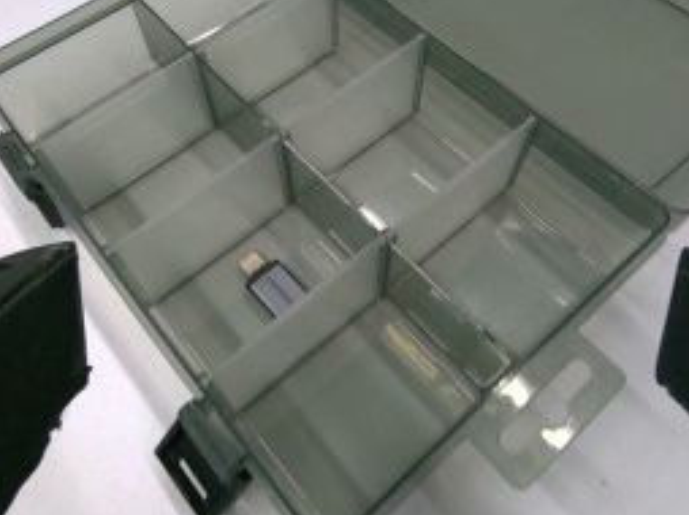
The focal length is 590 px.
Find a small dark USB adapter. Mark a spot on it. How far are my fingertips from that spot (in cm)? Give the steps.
Where the fingertips would meet: pixel (357, 251), depth ≈ 11.2 cm
Small dark USB adapter: pixel (275, 285), depth ≈ 19.8 cm
Forward = object depth − fingertip depth = 19.8 − 11.2 = 8.6 cm
Right of the fingertips ≈ -2.1 cm
Down from the fingertips ≈ 1.7 cm
Straight-line distance = √(forward² + right² + down²) = √(8.6² + (-2.1)² + 1.7²) = 9.0 cm
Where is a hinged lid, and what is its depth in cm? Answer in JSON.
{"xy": [657, 60], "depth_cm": 23.7}
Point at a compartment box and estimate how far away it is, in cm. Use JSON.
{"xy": [191, 112], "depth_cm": 22.2}
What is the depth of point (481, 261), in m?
0.20
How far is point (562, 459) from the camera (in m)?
0.17
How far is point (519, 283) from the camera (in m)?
0.20
